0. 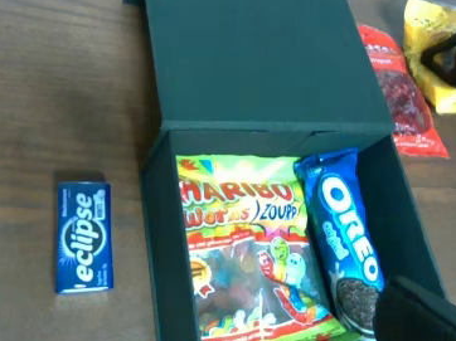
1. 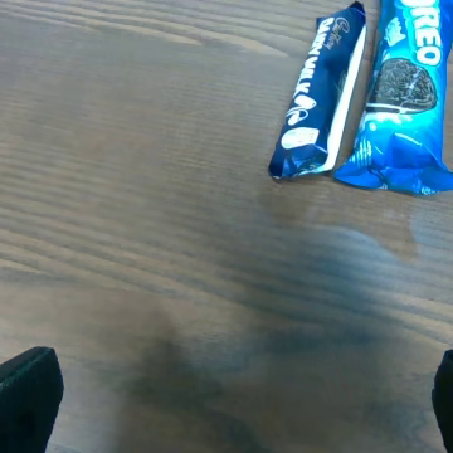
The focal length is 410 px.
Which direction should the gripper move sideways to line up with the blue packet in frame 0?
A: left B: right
B

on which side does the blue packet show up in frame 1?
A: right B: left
A

